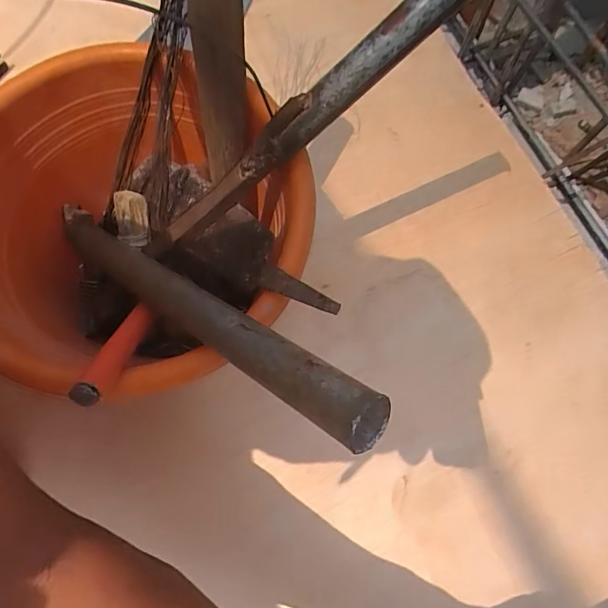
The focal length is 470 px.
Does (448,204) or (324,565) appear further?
(448,204)

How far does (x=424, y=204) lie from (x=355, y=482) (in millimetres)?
293

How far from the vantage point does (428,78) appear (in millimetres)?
547

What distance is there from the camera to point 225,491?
41.1 centimetres

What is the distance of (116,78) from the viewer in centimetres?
35.0

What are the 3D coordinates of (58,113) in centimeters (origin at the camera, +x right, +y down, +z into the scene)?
(-18.5, -14.4, 34.9)

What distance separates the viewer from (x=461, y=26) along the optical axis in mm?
662

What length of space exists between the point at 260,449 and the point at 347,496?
0.088 meters

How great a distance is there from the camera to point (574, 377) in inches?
17.94

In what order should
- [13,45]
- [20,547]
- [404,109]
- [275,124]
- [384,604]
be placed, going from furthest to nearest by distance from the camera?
1. [13,45]
2. [404,109]
3. [384,604]
4. [275,124]
5. [20,547]

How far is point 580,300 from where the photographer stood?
476 millimetres

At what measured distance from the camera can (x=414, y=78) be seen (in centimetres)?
54.4

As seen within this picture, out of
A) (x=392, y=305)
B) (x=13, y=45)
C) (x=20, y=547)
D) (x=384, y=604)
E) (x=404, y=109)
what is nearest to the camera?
(x=20, y=547)

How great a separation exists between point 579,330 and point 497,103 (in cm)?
31.9

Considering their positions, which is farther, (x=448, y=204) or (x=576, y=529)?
(x=448, y=204)

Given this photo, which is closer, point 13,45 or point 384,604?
point 384,604

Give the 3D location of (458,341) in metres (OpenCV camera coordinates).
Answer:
(0.153, 0.037, 0.462)

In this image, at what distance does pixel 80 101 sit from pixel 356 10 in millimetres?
426

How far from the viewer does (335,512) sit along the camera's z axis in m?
0.413

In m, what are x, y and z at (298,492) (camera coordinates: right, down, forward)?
(-0.005, 0.168, 0.416)

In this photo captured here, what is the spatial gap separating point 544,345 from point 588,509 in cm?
15.1

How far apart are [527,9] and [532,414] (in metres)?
0.472

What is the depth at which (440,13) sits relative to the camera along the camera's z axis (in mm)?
253
